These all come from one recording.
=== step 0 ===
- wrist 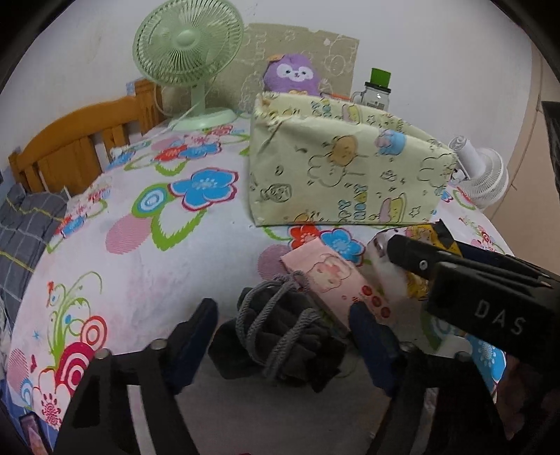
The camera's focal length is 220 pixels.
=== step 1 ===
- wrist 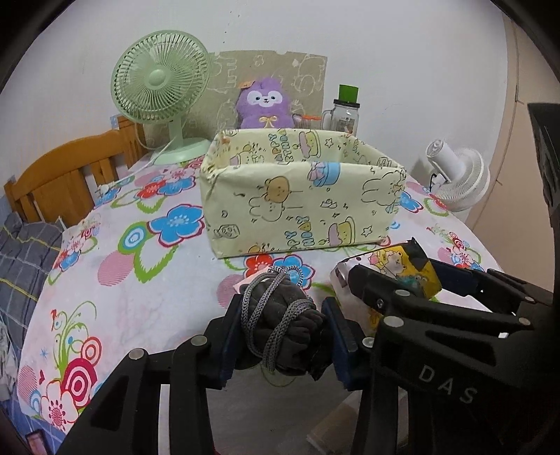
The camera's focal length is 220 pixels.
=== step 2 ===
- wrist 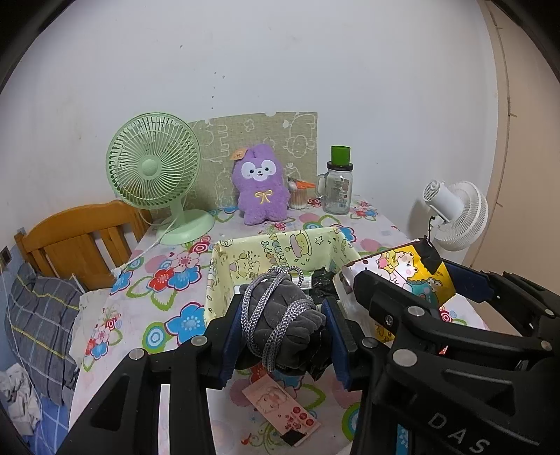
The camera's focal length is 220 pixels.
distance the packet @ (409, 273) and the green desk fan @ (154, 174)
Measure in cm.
44.0 cm
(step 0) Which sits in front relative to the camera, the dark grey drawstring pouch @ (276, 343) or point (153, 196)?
The dark grey drawstring pouch @ (276, 343) is nearer.
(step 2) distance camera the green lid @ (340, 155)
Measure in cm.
Maybe 50.6 cm.
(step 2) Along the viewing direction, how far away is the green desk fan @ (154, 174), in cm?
The camera is 35.6 cm from the green desk fan @ (154, 174).
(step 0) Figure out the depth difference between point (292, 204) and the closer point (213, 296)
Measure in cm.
That's about 2.9 cm.
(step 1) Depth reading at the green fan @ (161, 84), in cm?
It's 27.5 cm away.
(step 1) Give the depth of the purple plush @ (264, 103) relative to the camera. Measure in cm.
The camera is 45.0 cm from the purple plush @ (264, 103).
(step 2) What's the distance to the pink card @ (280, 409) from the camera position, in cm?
18.7 cm, roughly.
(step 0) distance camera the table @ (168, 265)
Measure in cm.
Somewhere near 15.4 cm.
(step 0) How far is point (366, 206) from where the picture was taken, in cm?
Roughly 18.0 cm from the viewpoint.
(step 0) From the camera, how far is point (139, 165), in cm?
Point (139, 165) sits about 27.3 cm away.
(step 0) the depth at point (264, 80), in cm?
Its depth is about 42.2 cm.
